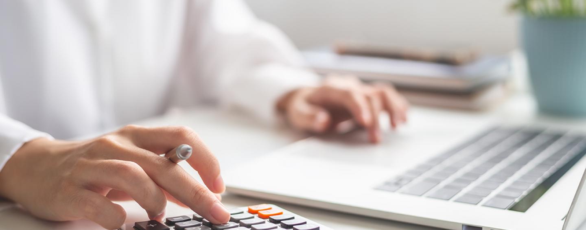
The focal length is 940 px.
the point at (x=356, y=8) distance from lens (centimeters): 162.0
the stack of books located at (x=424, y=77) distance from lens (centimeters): 118.6
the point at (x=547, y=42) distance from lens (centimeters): 112.8
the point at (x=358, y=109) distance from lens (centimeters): 100.3
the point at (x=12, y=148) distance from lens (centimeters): 77.9
